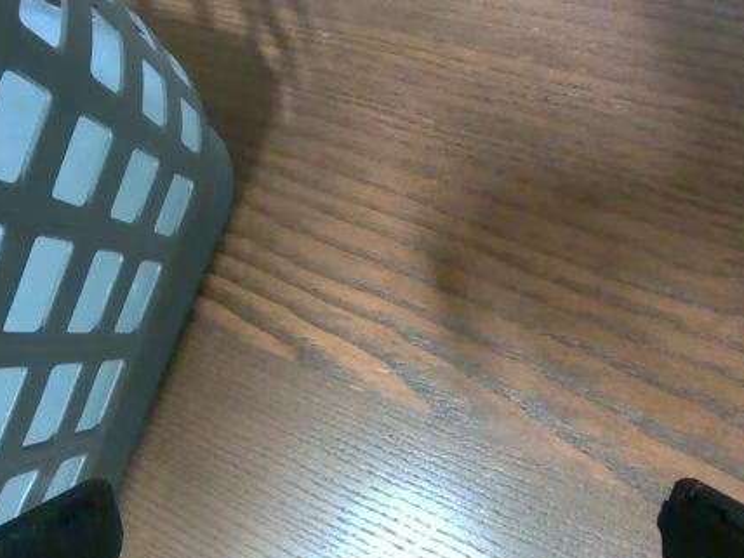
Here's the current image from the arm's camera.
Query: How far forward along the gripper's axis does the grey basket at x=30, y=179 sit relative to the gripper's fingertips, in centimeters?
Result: approx. 5.3 cm
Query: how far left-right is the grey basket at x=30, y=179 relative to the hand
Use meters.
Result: left: 0.077 m
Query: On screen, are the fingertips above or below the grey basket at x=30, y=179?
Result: below
